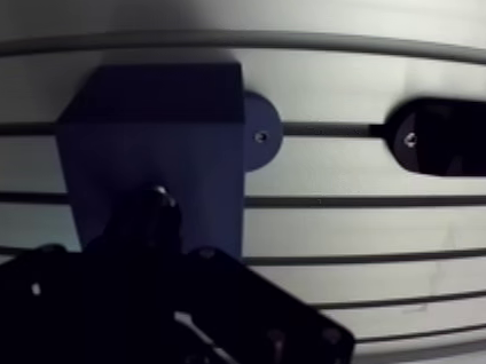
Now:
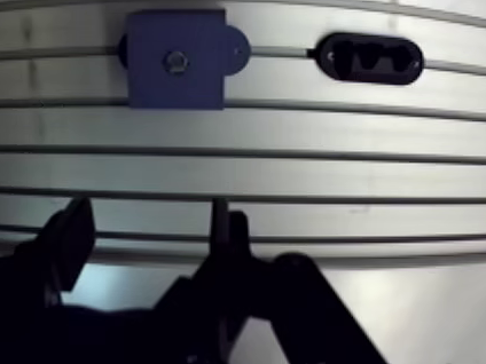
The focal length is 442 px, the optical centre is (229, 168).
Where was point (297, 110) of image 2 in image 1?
[349, 208]
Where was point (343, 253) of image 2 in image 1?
[382, 349]
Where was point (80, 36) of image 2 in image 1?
[8, 106]
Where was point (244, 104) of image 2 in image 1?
[275, 202]
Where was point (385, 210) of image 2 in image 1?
[445, 306]
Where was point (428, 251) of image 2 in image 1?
[484, 336]
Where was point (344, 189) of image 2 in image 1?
[399, 291]
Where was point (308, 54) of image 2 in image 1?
[373, 131]
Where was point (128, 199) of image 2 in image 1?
hidden
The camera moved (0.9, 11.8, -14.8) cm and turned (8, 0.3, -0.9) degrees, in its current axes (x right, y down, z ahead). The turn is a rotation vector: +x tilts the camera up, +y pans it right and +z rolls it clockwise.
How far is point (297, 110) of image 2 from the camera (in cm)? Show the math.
Match in image 1: (349, 208)
Lens distortion: small
Without the rotation = (349, 208) rotated by (-8, -0.3, 0.9) degrees = (348, 273)
Disparity in y = 273 - 110 = 163 px
Pixels from centre = 273 - 168 = 105 px
Depth = (focal length · move down - pixels from centre · move ahead) / disparity = (442 · 11.8 - 105 · (-14.8)) / 163 = (5215.6 - (-1554)) / 163 = 6769.6 / 163 = 41.5 cm
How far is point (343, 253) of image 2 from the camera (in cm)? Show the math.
Match in image 1: (382, 349)
Lens distortion: too large to triangulate
Depth by eye ≈ 48.0 cm
